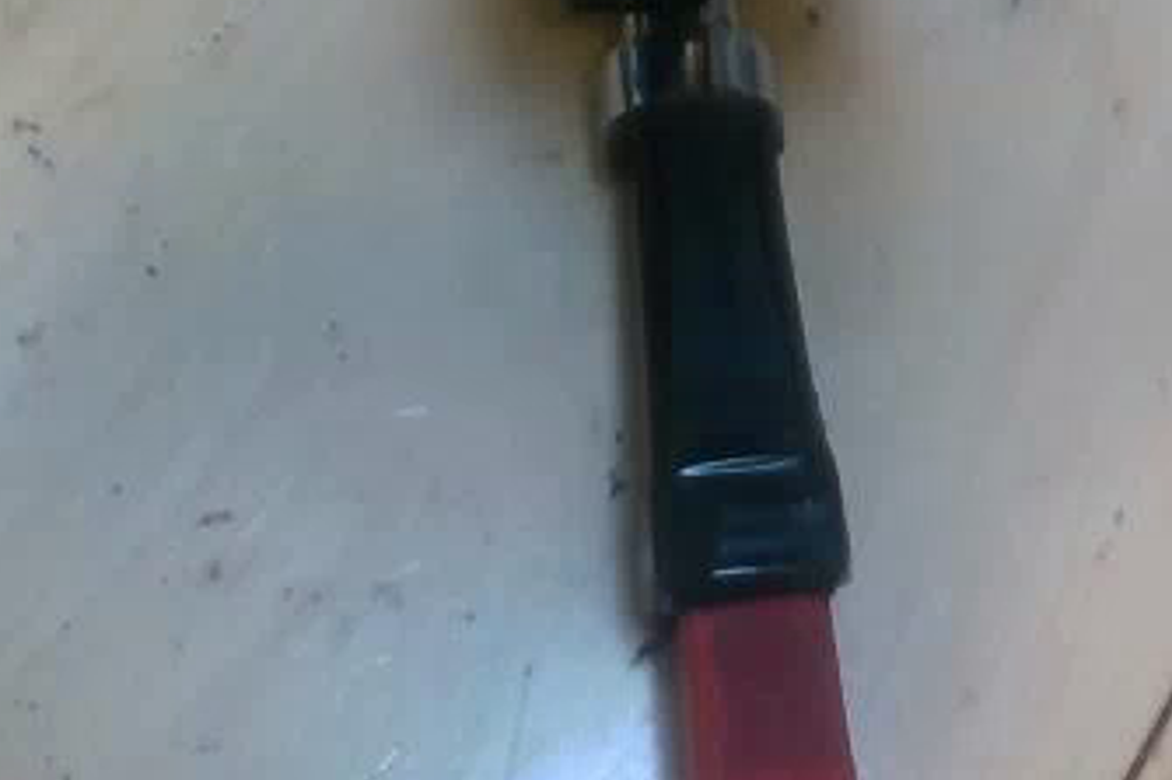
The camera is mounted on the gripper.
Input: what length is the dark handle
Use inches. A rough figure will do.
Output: It measures roughly 3 in.
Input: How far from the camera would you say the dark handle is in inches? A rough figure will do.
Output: Depth: 11 in.
